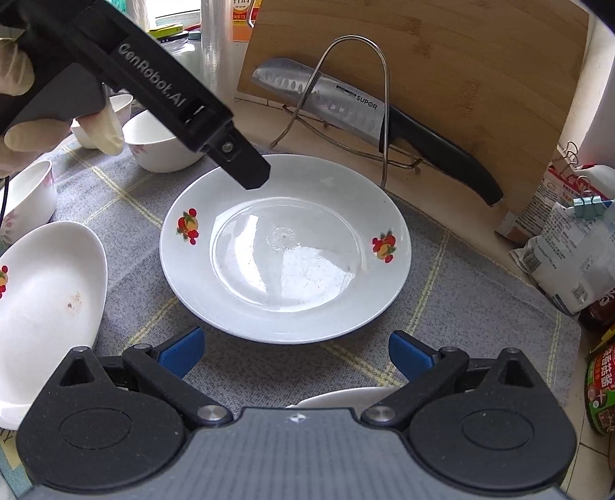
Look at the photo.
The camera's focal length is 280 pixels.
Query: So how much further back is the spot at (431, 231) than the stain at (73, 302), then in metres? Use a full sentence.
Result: From the viewpoint, the spot at (431, 231) is farther than the stain at (73, 302) by approximately 0.07m.
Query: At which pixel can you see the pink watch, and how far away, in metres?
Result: I don't see a pink watch.
